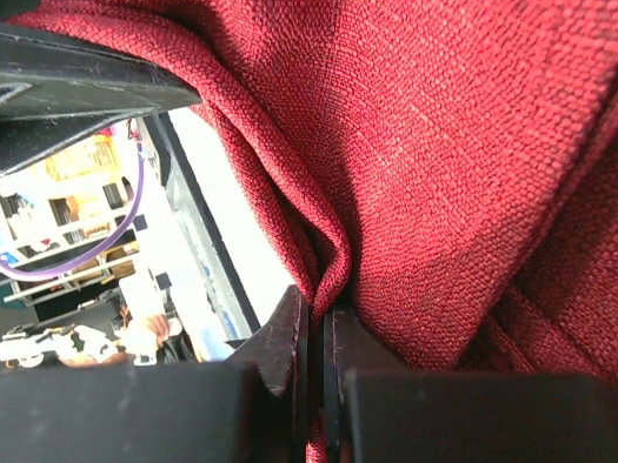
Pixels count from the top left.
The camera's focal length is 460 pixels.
Question: Find the depth of the spot at (x=595, y=333). No need to be exact. Write numbers in words.
Answer: seven centimetres

Question: Give the depth of the spot at (x=465, y=293) relative to the camera. No need to be exact. Write numbers in words.
Answer: eight centimetres

Question: Tell me the distance from the viewpoint to the spot at (x=286, y=112). No need to be exact. Write numbers in words.
Answer: eleven centimetres

Question: Does the spot at (x=398, y=173) lie beyond 5 centimetres of the camera? True or false?
Answer: true

